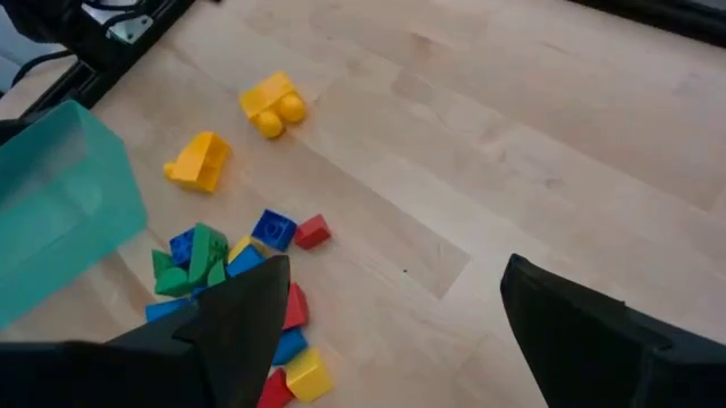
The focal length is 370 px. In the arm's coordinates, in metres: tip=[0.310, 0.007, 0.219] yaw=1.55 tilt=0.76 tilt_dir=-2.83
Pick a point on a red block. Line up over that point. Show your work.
Red block: pixel (311, 232)
Where the gripper would land: (456, 316)
Error right in the image ≈ -0.130 m
Error up in the image ≈ 0.078 m
Image right, in the arm's axes = (cos(yaw), sin(yaw)) = (cos(1.55), sin(1.55)) = (0.021, 1.000)
Image up, in the arm's axes = (-sin(yaw), cos(yaw)) = (-1.000, 0.021)
Move = error right × image right + error up × image up = -0.130 × (0.021, 1.000) + 0.078 × (-1.000, 0.021) = (-0.081, -0.128) m
Target = tip + move = (0.310, 0.007) + (-0.081, -0.128) = (0.229, -0.121) m
Length of the move = √((-0.081)² + (-0.128)²) = 0.151 m
Lined up to begin with (within 0.02 m)? 0.151 ≥ 0.02, so no
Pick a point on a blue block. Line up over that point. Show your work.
Blue block: pixel (273, 231)
Where the gripper would land: (456, 316)
Error right in the image ≈ -0.173 m
Error up in the image ≈ 0.083 m
Image right, in the arm's axes = (cos(yaw), sin(yaw)) = (cos(1.55), sin(1.55)) = (0.021, 1.000)
Image up, in the arm's axes = (-sin(yaw), cos(yaw)) = (-1.000, 0.021)
Move = error right × image right + error up × image up = -0.173 × (0.021, 1.000) + 0.083 × (-1.000, 0.021) = (-0.087, -0.171) m
Target = tip + move = (0.310, 0.007) + (-0.087, -0.171) = (0.223, -0.164) m
Length of the move = √((-0.087)² + (-0.171)²) = 0.192 m
Lined up to begin with (within 0.02 m)? 0.192 ≥ 0.02, so no
